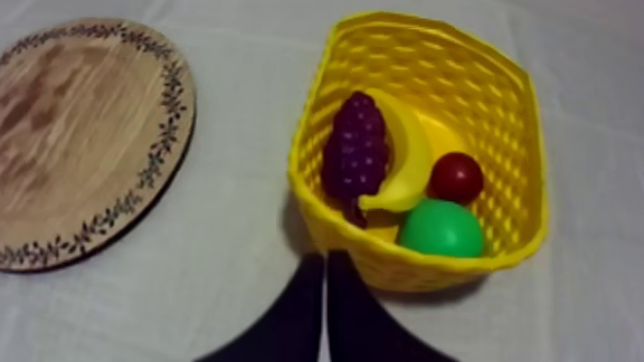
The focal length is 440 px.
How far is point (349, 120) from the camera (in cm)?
34.2
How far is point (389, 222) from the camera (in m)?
0.35
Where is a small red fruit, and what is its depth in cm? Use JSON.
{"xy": [456, 183], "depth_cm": 35.1}
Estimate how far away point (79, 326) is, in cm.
26.7
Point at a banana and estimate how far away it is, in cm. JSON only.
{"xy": [398, 196], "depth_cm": 34.1}
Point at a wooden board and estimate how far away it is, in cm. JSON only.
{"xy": [75, 110], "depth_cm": 36.5}
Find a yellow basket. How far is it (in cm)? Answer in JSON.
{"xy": [401, 55], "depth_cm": 38.1}
